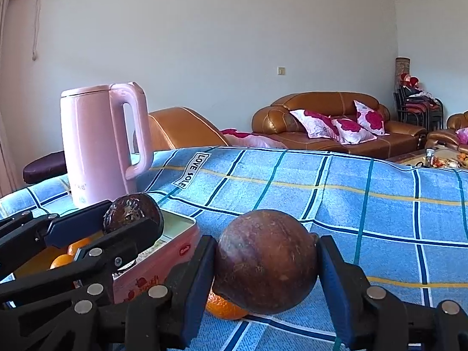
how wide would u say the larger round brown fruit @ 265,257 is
4.3 centimetres

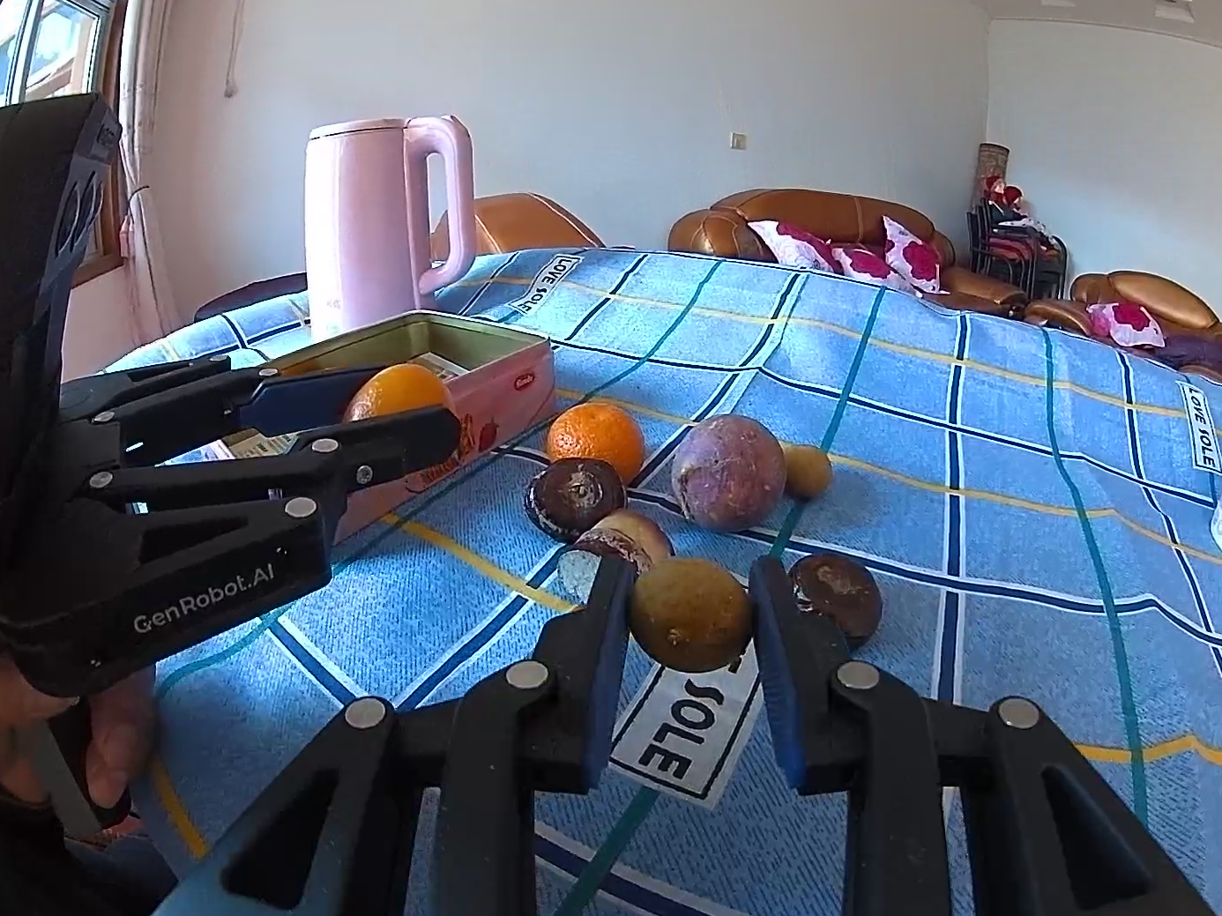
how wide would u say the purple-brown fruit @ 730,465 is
4.7 centimetres

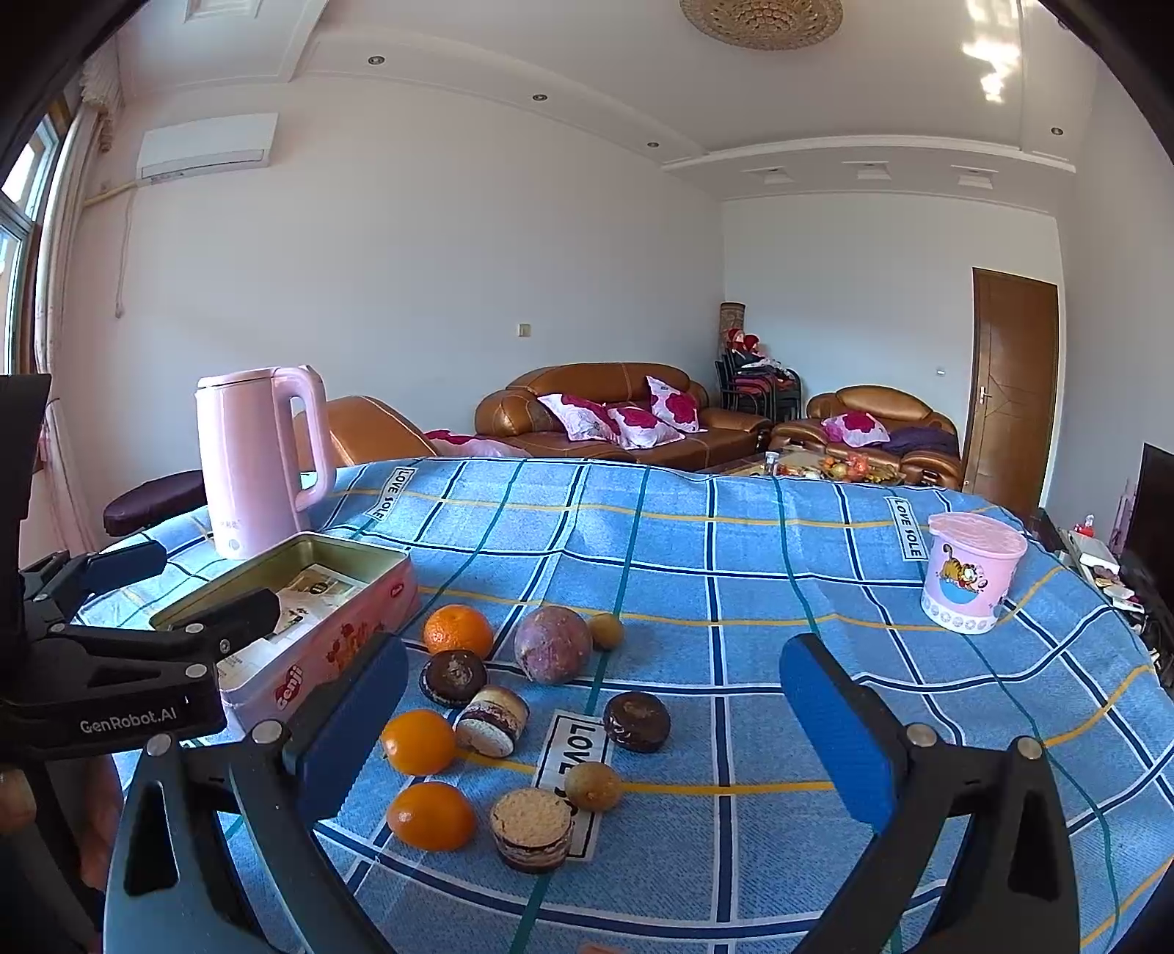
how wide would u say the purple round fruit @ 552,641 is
4.7 centimetres

